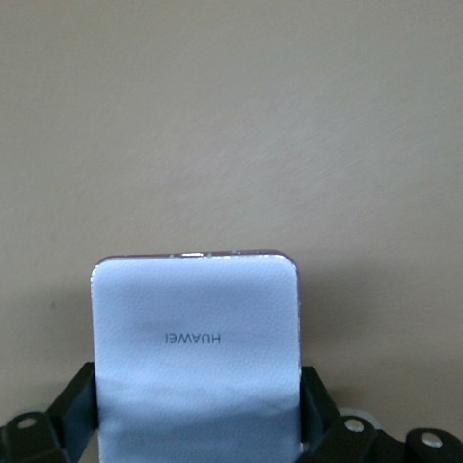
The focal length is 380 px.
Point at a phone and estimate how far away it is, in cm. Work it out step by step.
Position in the image: (198, 328)
Endpoints: (94, 361), (299, 356)
Apparent size = √((299 - 94)² + (361 - 356)²) = 205 px
Actual size ≈ 6.9 cm
Depth = focal length × actual size / apparent size = 380 × 6.9 / 205 = 12.8 cm
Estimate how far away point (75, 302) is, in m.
0.169
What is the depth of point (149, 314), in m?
0.125
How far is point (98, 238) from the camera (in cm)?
16.8
